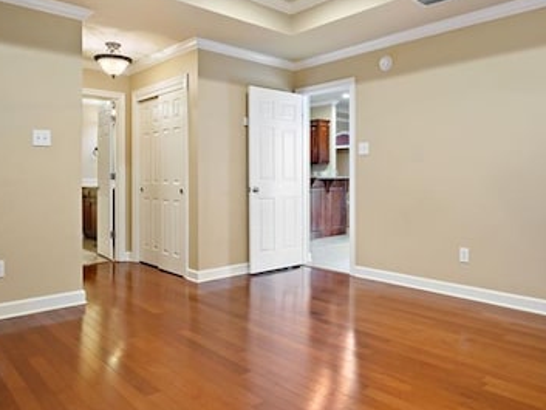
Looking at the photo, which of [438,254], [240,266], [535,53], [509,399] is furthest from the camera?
[240,266]

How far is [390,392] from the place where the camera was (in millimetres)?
2278

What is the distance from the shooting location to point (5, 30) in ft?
11.5

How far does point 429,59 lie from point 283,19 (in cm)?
147

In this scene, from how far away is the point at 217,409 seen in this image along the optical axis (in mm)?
2176

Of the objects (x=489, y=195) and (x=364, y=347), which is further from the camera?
(x=489, y=195)

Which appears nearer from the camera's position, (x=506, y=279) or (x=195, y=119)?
(x=506, y=279)

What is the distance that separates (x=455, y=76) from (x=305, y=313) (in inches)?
98.5

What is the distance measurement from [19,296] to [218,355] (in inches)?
73.3

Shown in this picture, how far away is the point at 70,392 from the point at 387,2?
3465 millimetres

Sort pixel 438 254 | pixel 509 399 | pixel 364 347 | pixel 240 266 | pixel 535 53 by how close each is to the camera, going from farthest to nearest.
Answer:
1. pixel 240 266
2. pixel 438 254
3. pixel 535 53
4. pixel 364 347
5. pixel 509 399

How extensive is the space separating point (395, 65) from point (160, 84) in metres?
2.70

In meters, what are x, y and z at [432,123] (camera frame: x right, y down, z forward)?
(1.53, -0.79, 4.12)

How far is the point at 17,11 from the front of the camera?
3548 mm

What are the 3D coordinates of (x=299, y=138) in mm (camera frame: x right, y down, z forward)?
(335, -819, 5356)

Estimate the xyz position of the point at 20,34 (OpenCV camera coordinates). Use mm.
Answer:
(-1980, -1353, 3574)

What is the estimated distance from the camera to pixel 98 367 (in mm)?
2676

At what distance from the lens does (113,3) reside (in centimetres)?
366

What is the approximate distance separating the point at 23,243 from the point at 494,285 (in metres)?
3.88

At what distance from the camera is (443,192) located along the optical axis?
4.06 meters

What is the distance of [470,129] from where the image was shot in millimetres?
3838

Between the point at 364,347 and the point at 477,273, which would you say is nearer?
the point at 364,347

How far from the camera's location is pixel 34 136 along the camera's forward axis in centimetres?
366
